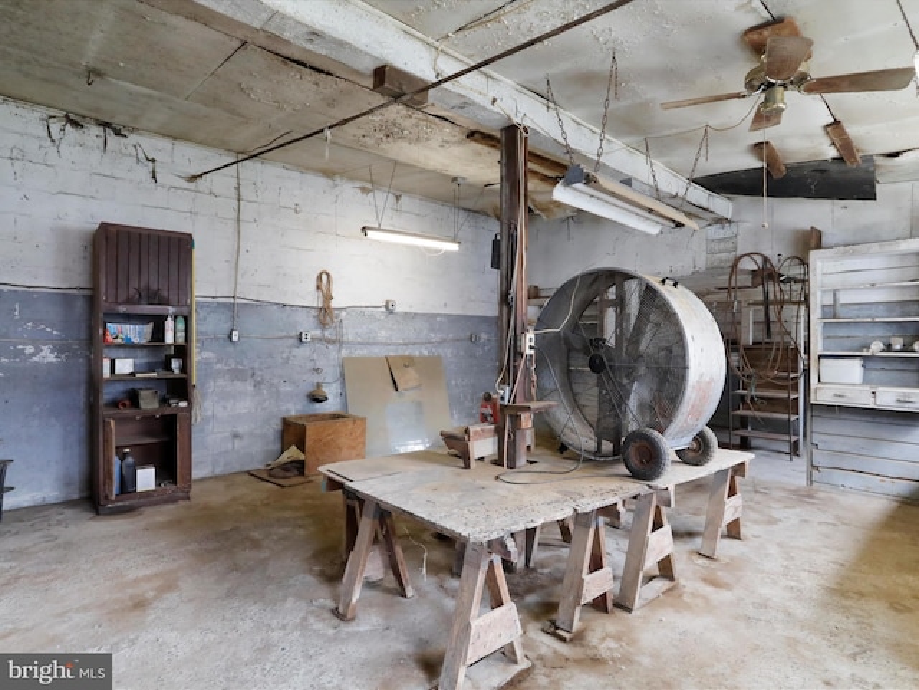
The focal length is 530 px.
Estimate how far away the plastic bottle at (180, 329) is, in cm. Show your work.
Opposite edges: (180, 315), (180, 343)
Actual size ≈ 21.8 cm
Apparent size = 343 − 315 = 28 px
Distance = focal length × actual size / apparent size = 530 × 21.8 / 28 = 412.6 cm
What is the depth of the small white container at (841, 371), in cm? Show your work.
Opposite edges: (818, 370), (864, 371)
Actual size ≈ 38.8 cm
Apparent size = √((864 − 818)² + (371 − 370)²) = 46 px
Distance = focal length × actual size / apparent size = 530 × 38.8 / 46 = 447.0 cm
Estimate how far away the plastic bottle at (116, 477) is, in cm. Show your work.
Opposite edges: (116, 453), (116, 496)
Actual size ≈ 31.0 cm
Apparent size = 496 − 453 = 43 px
Distance = focal length × actual size / apparent size = 530 × 31.0 / 43 = 382.1 cm
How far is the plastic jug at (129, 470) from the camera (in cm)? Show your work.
Opposite edges: (128, 448), (128, 493)
Actual size ≈ 33.3 cm
Apparent size = 493 − 448 = 45 px
Distance = focal length × actual size / apparent size = 530 × 33.3 / 45 = 392.2 cm
